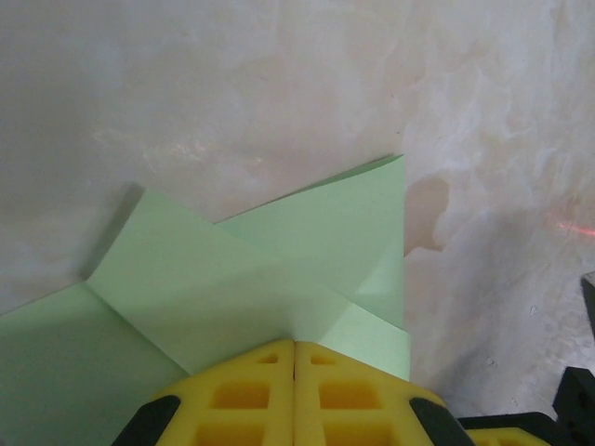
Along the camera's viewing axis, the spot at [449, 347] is 157 mm out.
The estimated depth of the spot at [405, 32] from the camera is 89 mm.
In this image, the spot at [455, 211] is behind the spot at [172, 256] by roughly 60 mm.
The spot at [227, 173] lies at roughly 70 mm from the camera.
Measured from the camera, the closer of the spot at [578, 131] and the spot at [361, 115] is the spot at [361, 115].
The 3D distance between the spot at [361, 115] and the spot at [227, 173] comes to 38 mm.
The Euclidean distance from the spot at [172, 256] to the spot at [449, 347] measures 135 mm.
